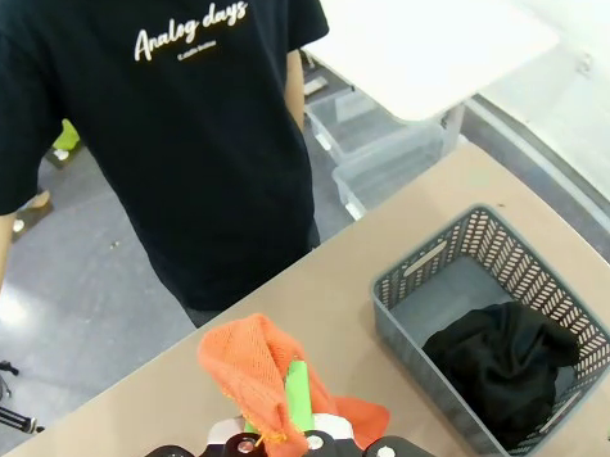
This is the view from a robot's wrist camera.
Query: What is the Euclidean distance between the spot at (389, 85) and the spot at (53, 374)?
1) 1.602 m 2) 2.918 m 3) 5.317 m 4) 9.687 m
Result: 1
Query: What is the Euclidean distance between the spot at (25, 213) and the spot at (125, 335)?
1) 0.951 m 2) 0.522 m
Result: 1
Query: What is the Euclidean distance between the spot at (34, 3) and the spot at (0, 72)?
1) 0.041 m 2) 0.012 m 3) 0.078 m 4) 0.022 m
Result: 3
